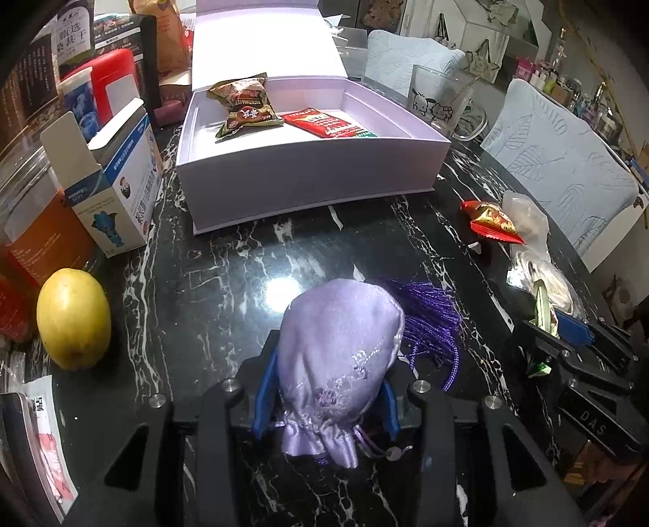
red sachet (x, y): (328, 123)
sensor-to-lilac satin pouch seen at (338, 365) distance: 3.1 in
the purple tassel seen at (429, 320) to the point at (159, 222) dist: 8.1 in
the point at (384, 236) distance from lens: 7.1 in
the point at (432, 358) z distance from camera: 5.1 in
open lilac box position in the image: (308, 178)
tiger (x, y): not in the image
